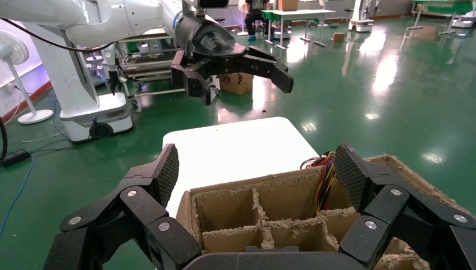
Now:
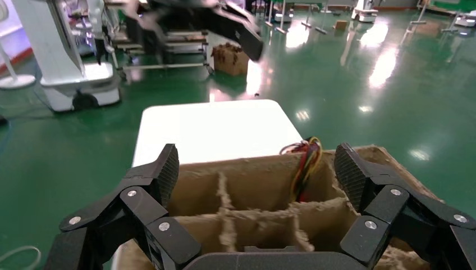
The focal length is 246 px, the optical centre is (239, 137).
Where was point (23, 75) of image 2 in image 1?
[42, 109]
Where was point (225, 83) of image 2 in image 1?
[232, 102]
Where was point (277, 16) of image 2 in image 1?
[275, 33]
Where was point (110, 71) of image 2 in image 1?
[123, 100]
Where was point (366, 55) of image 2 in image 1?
[366, 64]
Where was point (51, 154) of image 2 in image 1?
[72, 184]
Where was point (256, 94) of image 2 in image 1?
[263, 111]
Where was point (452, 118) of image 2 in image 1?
[460, 119]
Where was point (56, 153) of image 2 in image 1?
[77, 182]
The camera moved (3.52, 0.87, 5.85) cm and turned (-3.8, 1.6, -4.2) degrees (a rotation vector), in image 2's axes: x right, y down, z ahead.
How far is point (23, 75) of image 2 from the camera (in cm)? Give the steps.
Match in image 1: (42, 109)
Lens distortion: small
Without the rotation = (42, 109) rotated by (3.8, -1.6, 4.2) degrees = (31, 76)
Shift in x = 31 - 23 = 8 px, too small to triangulate
Depth ~ 283.5 cm
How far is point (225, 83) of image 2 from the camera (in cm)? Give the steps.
Match in image 1: (232, 102)
Lens distortion: small
Without the rotation = (232, 102) rotated by (3.8, -1.6, 4.2) degrees = (228, 84)
Shift in x = 228 - 225 = 3 px, too small to triangulate
Depth ~ 284.9 cm
